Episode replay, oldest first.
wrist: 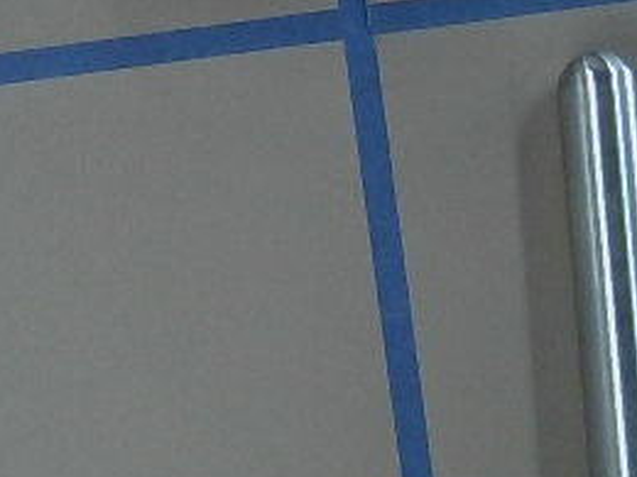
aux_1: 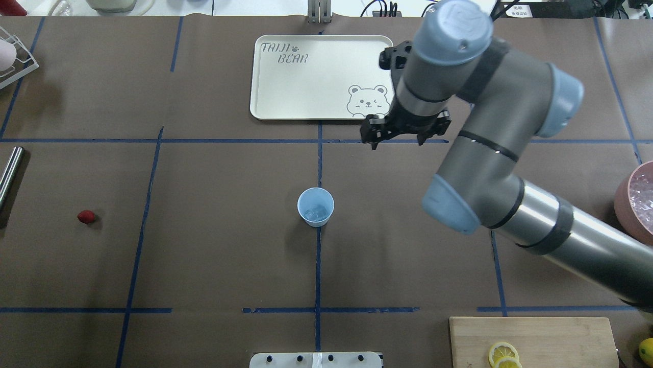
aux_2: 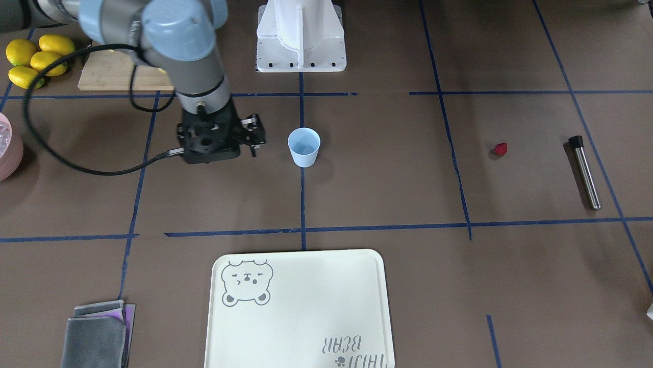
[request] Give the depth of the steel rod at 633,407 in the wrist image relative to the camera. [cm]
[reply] ~34.5 cm
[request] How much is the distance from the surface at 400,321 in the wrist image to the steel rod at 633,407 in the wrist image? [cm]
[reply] ~7.5 cm
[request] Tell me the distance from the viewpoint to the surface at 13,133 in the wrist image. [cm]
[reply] ~36.1 cm
